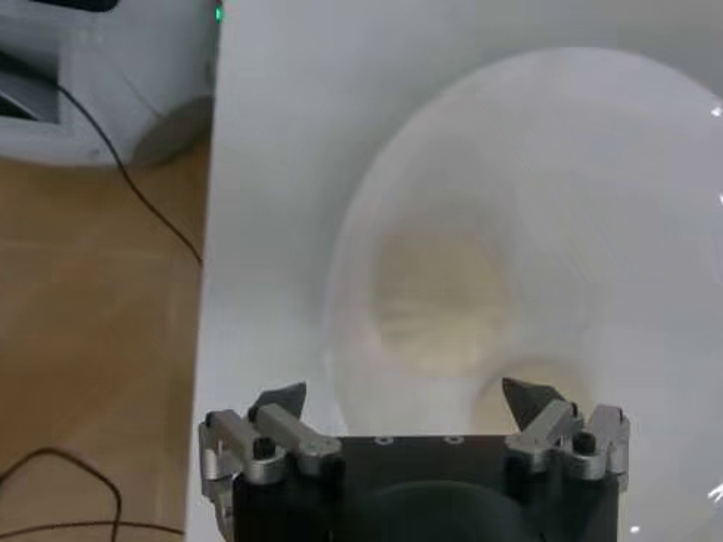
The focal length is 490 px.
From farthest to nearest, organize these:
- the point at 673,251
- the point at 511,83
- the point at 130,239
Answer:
the point at 130,239
the point at 673,251
the point at 511,83

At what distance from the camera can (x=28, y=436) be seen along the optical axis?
1.005m

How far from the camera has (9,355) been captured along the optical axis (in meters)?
0.991

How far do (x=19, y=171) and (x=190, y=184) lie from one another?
1.056 ft

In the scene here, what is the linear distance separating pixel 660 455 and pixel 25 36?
94.5cm

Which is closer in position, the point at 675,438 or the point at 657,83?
the point at 657,83

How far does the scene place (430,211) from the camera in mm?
287

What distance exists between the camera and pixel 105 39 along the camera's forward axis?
2.445 feet

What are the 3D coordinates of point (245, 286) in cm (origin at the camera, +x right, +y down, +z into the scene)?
(-6.8, 0.9, 29.0)

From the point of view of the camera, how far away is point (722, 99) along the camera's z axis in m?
0.311

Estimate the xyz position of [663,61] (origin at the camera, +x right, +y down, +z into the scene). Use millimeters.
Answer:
(196, -136, 305)

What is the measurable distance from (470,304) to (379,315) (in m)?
0.058

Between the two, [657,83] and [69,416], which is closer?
[657,83]

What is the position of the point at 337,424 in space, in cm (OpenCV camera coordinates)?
(-1.4, 9.5, 29.8)

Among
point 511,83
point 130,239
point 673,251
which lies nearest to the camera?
point 511,83

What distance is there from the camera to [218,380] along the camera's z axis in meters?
0.292

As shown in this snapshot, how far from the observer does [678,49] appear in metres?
0.305

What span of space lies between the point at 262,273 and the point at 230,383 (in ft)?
0.226

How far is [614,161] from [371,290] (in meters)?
0.174

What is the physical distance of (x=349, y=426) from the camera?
28.6cm

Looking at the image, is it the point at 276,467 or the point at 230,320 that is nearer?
the point at 276,467

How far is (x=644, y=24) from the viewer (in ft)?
0.992

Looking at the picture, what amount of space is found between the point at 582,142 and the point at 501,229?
0.237ft
